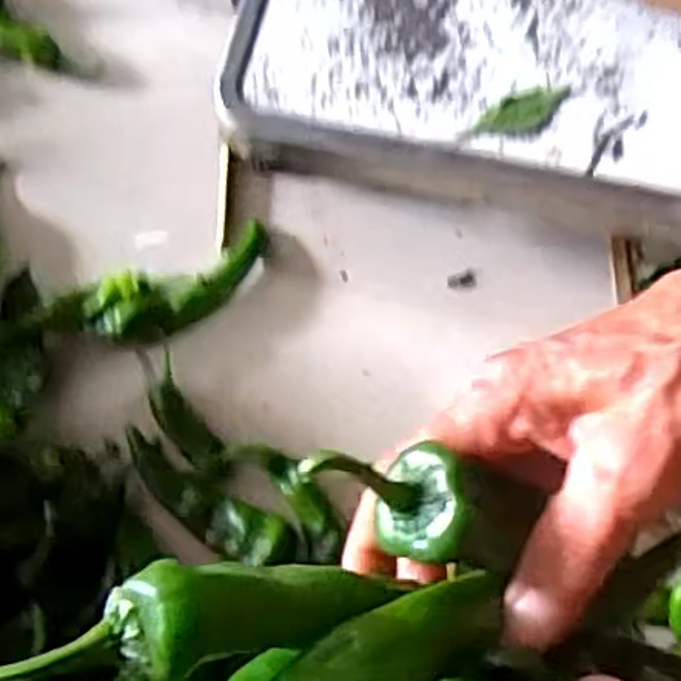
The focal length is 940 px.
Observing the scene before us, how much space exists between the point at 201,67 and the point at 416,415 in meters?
0.277

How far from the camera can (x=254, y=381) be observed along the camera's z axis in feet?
1.844

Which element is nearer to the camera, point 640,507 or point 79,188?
point 640,507

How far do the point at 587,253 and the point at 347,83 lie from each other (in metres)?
0.173

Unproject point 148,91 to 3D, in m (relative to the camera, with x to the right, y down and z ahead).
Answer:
(-0.127, -0.164, 0.636)

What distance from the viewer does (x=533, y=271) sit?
1.848 ft

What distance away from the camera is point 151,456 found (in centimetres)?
54.7

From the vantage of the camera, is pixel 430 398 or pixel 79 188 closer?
pixel 430 398

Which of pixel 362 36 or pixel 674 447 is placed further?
pixel 362 36

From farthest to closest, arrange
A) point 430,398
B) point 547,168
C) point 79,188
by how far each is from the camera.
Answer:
point 79,188 → point 430,398 → point 547,168

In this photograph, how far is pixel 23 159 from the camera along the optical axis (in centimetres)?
63.3

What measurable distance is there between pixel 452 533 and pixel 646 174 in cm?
30.0

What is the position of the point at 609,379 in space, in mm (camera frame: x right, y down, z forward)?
(70, 10, 245)

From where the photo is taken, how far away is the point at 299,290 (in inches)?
22.89

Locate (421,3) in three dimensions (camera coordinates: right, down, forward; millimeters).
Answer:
(44, -181, 516)

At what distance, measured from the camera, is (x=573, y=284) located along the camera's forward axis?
554 mm

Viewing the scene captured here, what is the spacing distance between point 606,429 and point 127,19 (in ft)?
1.715

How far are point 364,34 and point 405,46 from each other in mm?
23

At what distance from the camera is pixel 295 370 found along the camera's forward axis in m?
0.563

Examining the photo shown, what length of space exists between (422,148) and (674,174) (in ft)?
0.420

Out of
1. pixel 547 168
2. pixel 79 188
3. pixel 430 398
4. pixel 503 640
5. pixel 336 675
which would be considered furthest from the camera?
pixel 79 188

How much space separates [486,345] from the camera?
0.555 meters

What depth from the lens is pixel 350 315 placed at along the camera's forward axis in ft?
1.879
